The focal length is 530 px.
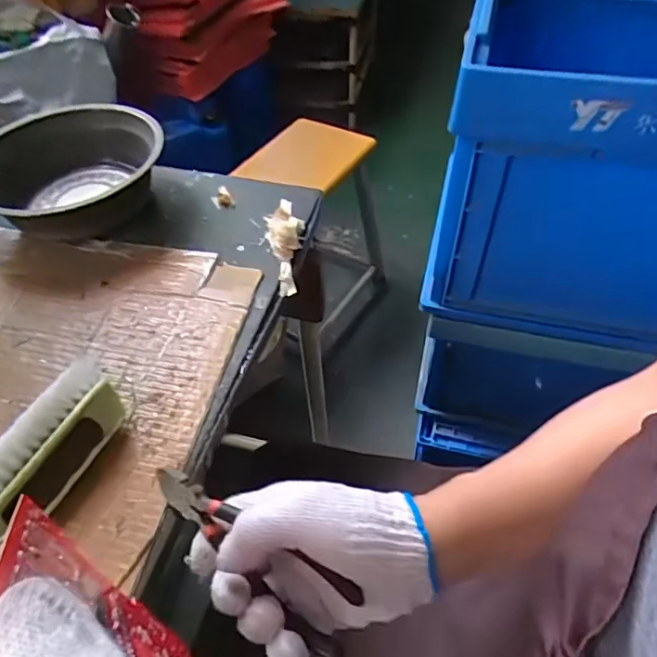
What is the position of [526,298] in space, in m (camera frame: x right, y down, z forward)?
(0.236, -0.036, 0.643)

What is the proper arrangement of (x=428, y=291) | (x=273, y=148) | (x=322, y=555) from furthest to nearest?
1. (x=273, y=148)
2. (x=428, y=291)
3. (x=322, y=555)

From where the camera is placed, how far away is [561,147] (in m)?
0.478

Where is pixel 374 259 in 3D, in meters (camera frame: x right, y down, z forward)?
(0.150, -0.229, 1.752)

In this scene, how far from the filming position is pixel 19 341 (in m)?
0.429

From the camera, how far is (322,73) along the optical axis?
1811 mm

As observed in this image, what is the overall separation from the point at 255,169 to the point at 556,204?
96.6 centimetres

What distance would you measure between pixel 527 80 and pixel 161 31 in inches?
49.15

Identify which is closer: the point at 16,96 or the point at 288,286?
the point at 288,286

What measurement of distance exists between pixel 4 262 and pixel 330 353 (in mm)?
969

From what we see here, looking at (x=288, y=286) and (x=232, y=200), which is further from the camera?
(x=232, y=200)

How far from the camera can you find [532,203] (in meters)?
0.540

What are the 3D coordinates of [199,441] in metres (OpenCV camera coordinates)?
(-0.092, 0.080, 0.371)

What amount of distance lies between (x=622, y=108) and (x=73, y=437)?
492 mm

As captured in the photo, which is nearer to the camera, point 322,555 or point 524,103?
point 322,555

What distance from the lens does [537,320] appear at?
0.664 m

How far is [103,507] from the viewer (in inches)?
13.40

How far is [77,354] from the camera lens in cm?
42.5

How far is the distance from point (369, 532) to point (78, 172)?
19.80 inches

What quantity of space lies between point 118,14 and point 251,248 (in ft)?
2.781

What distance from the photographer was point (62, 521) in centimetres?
33.1

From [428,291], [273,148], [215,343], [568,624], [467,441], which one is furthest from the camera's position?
[273,148]

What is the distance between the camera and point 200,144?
1.514m
